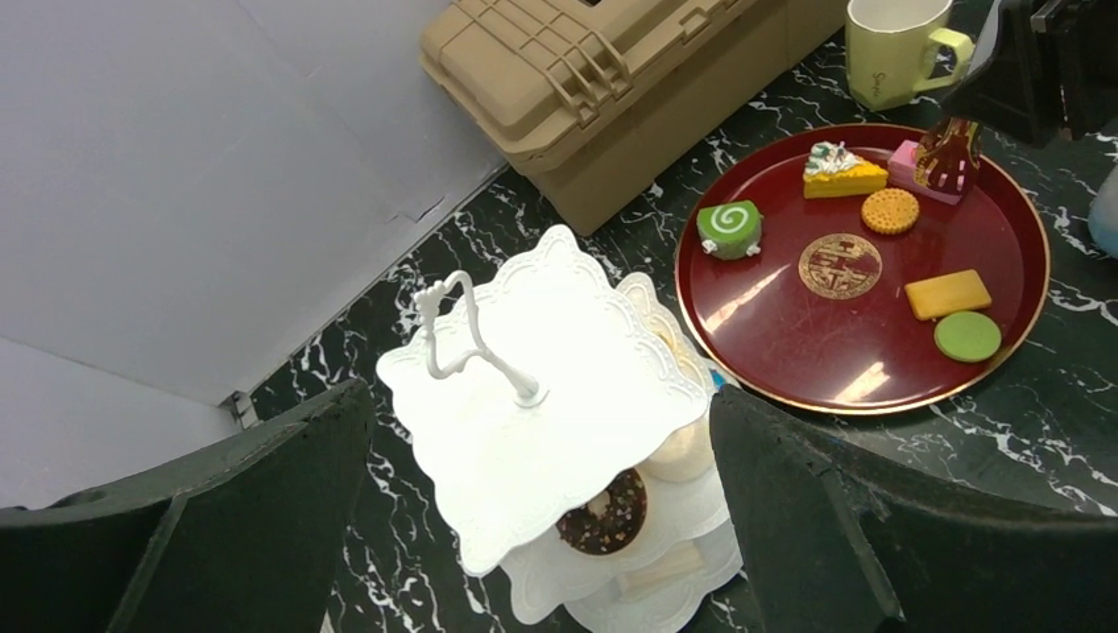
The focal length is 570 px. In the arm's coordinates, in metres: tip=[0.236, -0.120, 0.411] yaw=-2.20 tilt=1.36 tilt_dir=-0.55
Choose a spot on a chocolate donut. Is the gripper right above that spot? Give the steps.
Chocolate donut: at (599, 526)
Going straight down, the gripper lands at: (687, 520)
Error right in the picture ≈ -0.054 m
Error up in the picture ≈ -0.004 m
Picture right, in the arm's axes = (cos(yaw), sin(yaw)) = (cos(-2.20), sin(-2.20)) = (-0.589, -0.808)
Picture up, in the arm's axes = (-sin(yaw), cos(yaw)) = (0.808, -0.589)
Move = error right × picture right + error up × picture up = -0.054 × (-0.589, -0.808) + (-0.004) × (0.808, -0.589) = (0.029, 0.046) m
Target = tip + move = (0.236, -0.120) + (0.029, 0.046) = (0.265, -0.074) m
Distance to move = √(0.029² + 0.046²) = 0.054 m
Lined up (within 0.02 m)? 0.054 ≥ 0.02, so no
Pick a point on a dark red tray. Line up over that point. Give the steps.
Dark red tray: at (828, 346)
Going straight down, the gripper lands at: (687, 520)
Error right in the picture ≈ 0.123 m
Error up in the picture ≈ 0.159 m
Picture right, in the arm's axes = (cos(yaw), sin(yaw)) = (cos(-2.20), sin(-2.20)) = (-0.589, -0.808)
Picture up, in the arm's axes = (-sin(yaw), cos(yaw)) = (0.808, -0.589)
Move = error right × picture right + error up × picture up = 0.123 × (-0.589, -0.808) + 0.159 × (0.808, -0.589) = (0.056, -0.193) m
Target = tip + move = (0.236, -0.120) + (0.056, -0.193) = (0.292, -0.313) m
Distance to move = √(0.056² + (-0.193)²) = 0.201 m
Lined up before the move (within 0.02 m)? 0.201 ≥ 0.02, so no
